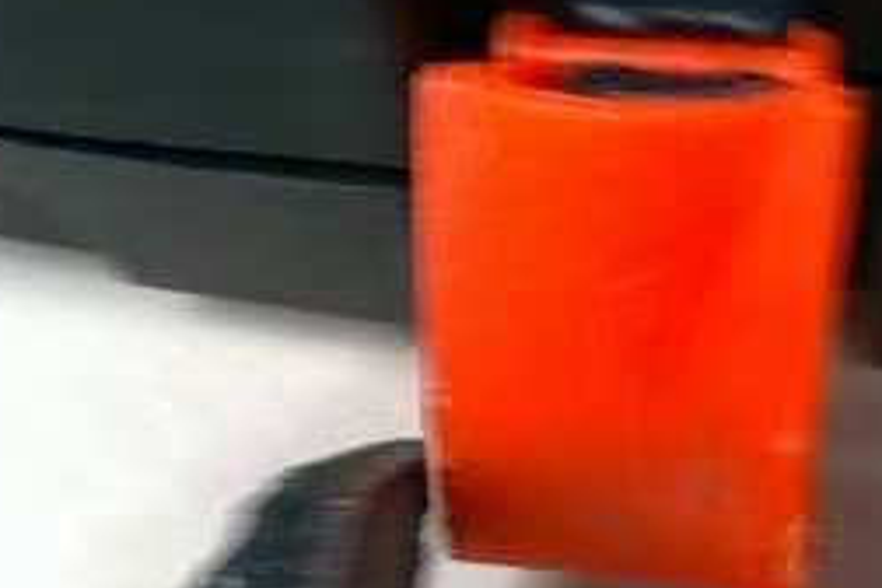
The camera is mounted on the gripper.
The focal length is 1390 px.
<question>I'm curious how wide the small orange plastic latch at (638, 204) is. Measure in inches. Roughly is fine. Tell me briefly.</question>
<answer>The estimated width of the small orange plastic latch at (638, 204) is 1 inch.</answer>
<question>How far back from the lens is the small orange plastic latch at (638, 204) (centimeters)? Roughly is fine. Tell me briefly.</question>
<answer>The z-distance from the camera to the small orange plastic latch at (638, 204) is 9 centimeters.</answer>
